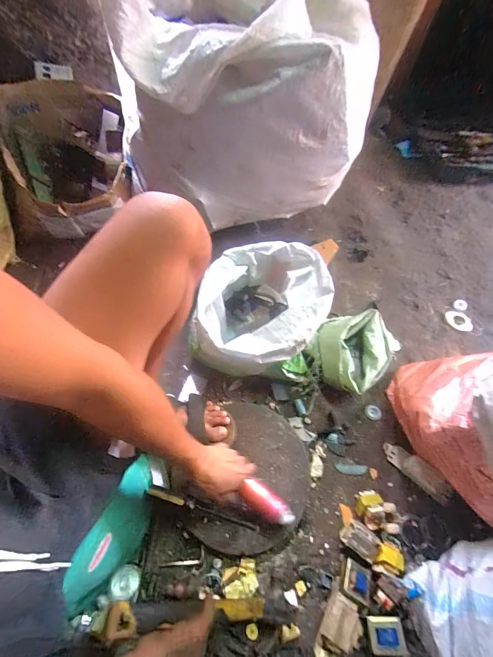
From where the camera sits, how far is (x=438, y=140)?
121.1cm

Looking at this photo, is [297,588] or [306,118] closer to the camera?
[297,588]

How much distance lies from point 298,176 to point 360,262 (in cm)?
32.3

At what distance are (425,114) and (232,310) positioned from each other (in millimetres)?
1142

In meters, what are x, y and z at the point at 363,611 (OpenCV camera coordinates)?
(0.188, 0.454, 0.491)

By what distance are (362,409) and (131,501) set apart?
0.495 metres

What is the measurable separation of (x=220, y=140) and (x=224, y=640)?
3.004ft

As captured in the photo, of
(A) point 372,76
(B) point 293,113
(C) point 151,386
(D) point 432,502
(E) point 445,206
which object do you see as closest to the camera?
(C) point 151,386

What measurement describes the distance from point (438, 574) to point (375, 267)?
72.3 cm

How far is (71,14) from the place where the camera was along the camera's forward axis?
90.9cm

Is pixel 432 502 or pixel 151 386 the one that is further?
pixel 432 502

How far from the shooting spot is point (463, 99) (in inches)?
42.92

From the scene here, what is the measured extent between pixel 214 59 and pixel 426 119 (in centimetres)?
102.2

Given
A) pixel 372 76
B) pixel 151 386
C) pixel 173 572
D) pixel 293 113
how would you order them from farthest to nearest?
pixel 372 76 > pixel 293 113 > pixel 173 572 > pixel 151 386

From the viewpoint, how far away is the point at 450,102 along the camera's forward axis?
1.109 m

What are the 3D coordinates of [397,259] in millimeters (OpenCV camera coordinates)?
(463, -213, 943)

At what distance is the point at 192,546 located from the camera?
545mm

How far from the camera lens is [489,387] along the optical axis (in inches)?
15.11

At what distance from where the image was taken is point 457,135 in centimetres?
117.3

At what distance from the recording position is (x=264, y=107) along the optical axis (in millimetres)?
629

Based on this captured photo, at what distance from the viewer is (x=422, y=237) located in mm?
1014

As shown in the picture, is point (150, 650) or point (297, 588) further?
point (297, 588)

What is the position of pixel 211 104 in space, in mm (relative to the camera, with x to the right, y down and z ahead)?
(-68, -434, 593)
